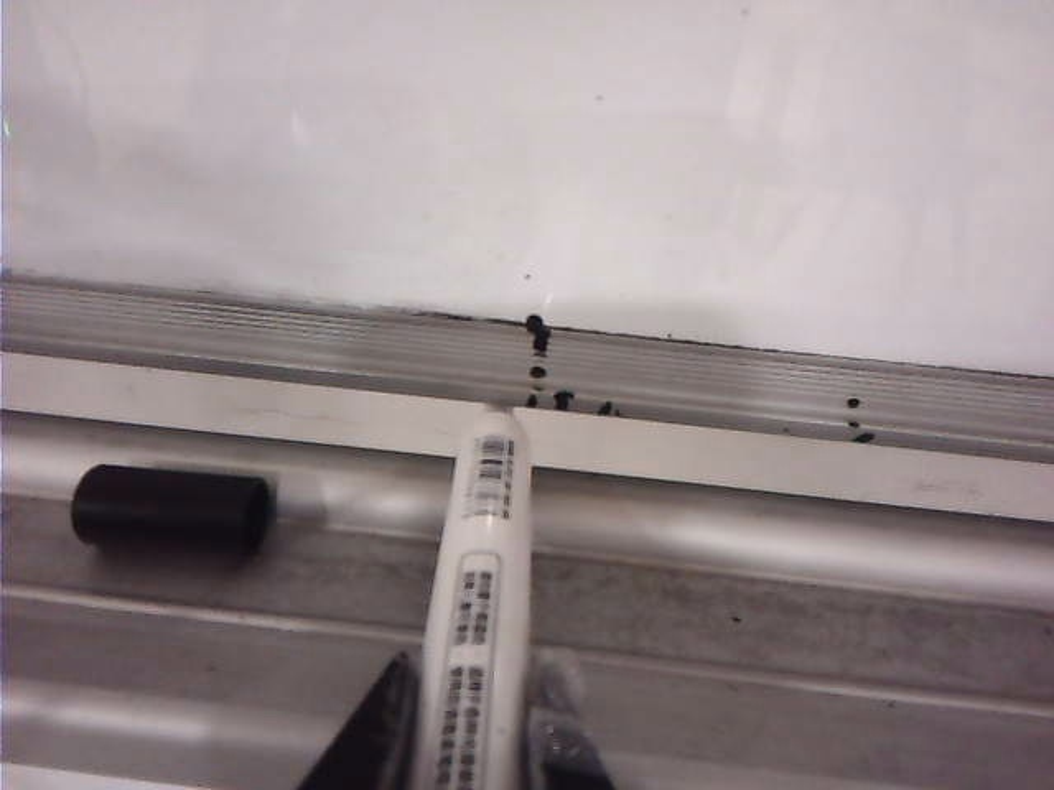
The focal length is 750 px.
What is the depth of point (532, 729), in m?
0.084
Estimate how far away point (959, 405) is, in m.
0.147
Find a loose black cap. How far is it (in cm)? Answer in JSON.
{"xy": [173, 509], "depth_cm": 14.0}
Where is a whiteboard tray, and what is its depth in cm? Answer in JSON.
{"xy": [791, 562], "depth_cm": 15.1}
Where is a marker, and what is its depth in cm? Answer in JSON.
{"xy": [480, 611], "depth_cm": 10.8}
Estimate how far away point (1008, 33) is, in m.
0.113
